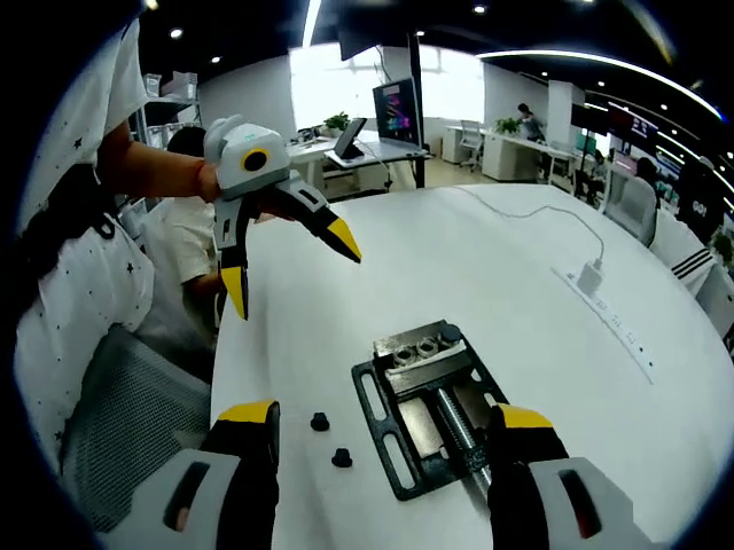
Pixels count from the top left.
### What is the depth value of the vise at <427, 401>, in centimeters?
20.3 centimeters

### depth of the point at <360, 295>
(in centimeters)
35.0 centimeters

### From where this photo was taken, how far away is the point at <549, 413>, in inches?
7.5 inches

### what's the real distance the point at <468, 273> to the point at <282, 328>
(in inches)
11.5 inches

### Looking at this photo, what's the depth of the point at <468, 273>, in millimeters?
373 millimeters

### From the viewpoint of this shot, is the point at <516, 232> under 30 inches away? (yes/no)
Yes

